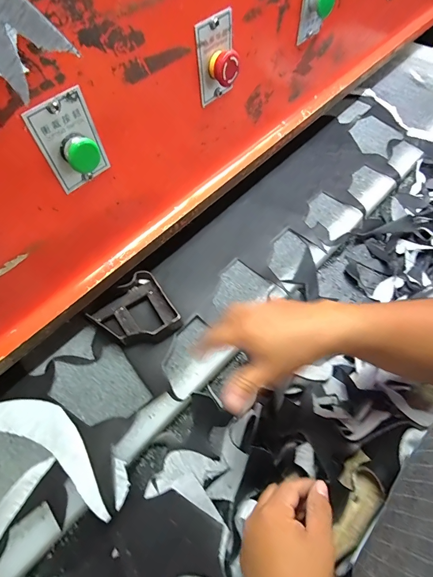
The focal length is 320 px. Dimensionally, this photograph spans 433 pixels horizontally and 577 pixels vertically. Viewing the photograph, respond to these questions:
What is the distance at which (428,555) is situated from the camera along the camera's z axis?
0.660ft

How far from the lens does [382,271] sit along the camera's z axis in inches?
21.50

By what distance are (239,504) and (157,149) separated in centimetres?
44.2

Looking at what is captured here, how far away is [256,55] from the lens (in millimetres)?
444

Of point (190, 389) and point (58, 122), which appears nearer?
point (58, 122)

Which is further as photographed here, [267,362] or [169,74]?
[169,74]

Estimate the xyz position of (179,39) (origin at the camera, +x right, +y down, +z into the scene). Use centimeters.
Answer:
(-4.0, -27.0, 35.0)

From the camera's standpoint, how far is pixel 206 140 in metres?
0.47

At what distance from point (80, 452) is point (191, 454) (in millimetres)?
136

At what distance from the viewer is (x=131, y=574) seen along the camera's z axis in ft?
1.15

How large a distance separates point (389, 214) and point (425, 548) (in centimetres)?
53.6

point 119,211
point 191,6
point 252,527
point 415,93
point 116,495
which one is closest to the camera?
point 252,527

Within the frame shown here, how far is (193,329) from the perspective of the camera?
0.48 metres

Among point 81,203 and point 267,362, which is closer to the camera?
point 267,362

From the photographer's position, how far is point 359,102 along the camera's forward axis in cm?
73.8

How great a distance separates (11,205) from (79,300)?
15.2 cm

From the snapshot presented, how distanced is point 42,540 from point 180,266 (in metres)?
0.39

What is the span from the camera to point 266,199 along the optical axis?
0.62 m

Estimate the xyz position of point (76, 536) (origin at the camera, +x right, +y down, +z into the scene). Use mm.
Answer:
(-167, 295, 385)

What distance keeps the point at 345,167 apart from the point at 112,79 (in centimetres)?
47.8

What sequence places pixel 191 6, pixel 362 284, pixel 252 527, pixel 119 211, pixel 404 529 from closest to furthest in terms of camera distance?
pixel 404 529 < pixel 252 527 < pixel 191 6 < pixel 119 211 < pixel 362 284

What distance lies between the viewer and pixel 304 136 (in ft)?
2.28

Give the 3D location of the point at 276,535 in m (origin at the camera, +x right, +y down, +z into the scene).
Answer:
(0.052, 0.212, 0.277)
